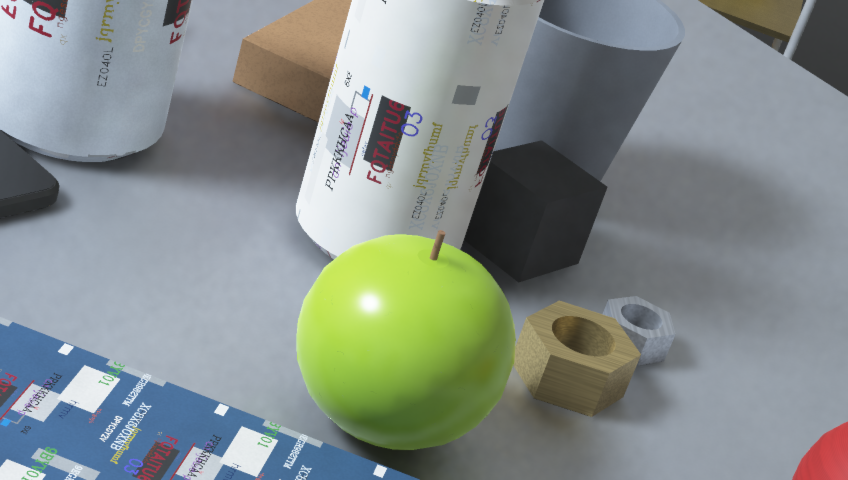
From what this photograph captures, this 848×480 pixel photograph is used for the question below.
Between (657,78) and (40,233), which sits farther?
(657,78)

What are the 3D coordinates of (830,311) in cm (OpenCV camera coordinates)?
(17.7, 3.1, 72.7)

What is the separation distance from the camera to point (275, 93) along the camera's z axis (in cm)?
74.8

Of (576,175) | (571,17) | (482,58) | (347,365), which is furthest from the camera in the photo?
(571,17)

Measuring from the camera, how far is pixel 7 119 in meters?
0.650

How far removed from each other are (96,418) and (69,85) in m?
0.172

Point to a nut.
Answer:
[575,358]

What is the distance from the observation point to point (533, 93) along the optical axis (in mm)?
703

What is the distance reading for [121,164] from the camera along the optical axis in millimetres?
669

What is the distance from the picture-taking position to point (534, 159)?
27.00 inches

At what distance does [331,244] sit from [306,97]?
120 mm

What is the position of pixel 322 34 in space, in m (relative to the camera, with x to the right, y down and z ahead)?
(-0.047, -0.095, 0.770)

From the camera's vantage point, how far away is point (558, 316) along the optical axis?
0.622m

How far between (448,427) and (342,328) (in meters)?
0.047

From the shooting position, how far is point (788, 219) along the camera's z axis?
2.603 ft

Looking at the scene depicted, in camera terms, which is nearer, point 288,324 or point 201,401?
point 201,401

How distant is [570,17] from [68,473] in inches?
14.33

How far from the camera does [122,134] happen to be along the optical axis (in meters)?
0.657
